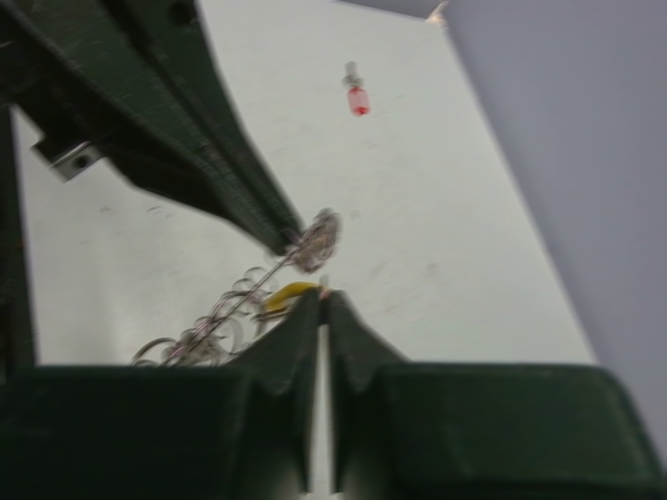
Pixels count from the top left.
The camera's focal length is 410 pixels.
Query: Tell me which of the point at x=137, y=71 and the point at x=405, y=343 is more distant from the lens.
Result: The point at x=405, y=343, by depth.
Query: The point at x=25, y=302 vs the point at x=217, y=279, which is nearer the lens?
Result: The point at x=25, y=302 sits closer.
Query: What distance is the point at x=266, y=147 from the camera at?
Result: I'd estimate 506 mm.
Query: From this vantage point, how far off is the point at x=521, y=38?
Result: It's about 692 mm away.
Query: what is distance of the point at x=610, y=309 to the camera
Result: About 622 mm from the camera.
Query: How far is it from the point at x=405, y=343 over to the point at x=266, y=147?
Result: I get 292 mm.
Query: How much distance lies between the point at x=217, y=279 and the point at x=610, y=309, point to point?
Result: Close to 584 mm.
